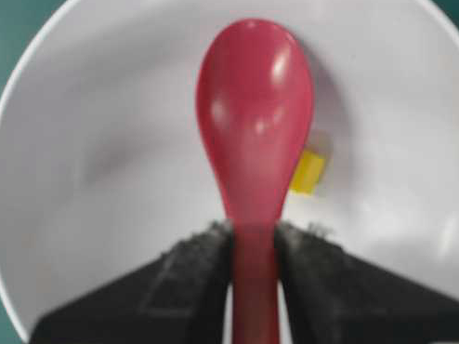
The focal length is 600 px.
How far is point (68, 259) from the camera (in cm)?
20.5
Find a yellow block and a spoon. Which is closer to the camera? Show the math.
Yellow block: at (311, 164), depth ≈ 22.1 cm
Spoon: at (255, 82), depth ≈ 19.0 cm
Depths: 19.0 < 22.1
Closer to the camera: spoon
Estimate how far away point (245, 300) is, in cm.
15.5
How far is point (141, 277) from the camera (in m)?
0.10
